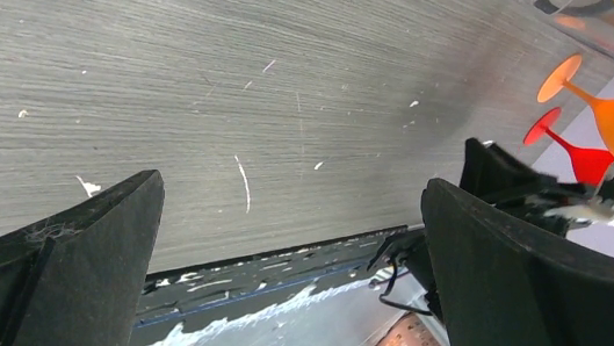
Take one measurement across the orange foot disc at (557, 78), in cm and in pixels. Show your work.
True size ≈ 7.4 cm
Edge pixels: (538, 100), (579, 55)
Size in pixels = √((579 − 538)² + (100 − 55)²) = 61 px
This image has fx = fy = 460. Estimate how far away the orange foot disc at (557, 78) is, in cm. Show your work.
Depth = focal length × true size ÷ size in pixels = 460 × 7.4 ÷ 61 = 55.8 cm
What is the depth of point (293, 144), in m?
0.351
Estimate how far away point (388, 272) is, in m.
0.719
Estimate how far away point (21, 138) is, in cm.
22.0
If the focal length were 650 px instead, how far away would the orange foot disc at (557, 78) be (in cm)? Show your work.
Depth = focal length × true size ÷ size in pixels = 650 × 7.4 ÷ 61 = 78.9 cm
